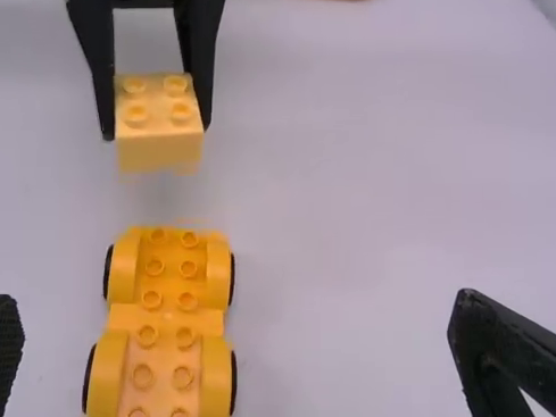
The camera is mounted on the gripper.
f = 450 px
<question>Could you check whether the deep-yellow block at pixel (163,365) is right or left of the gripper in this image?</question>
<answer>left</answer>
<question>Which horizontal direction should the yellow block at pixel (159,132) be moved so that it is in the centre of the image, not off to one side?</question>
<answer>right</answer>
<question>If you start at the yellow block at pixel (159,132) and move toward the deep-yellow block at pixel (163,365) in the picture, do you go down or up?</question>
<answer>down</answer>
